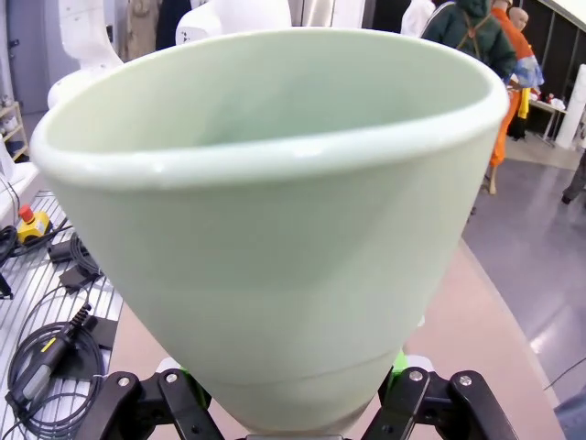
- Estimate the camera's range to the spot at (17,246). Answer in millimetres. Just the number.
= 629
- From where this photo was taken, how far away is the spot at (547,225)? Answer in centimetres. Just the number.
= 221.6
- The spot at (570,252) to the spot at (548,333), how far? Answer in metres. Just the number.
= 1.037
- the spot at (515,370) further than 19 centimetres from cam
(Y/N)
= Y
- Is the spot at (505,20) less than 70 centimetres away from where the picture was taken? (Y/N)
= N
